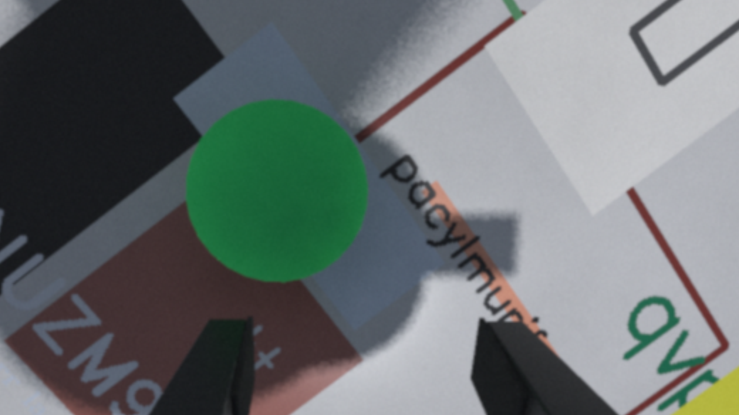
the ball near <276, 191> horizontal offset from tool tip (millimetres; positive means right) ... -16
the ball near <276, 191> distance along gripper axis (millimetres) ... 19
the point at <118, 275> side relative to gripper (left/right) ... left
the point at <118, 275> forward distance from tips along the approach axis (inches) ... 2
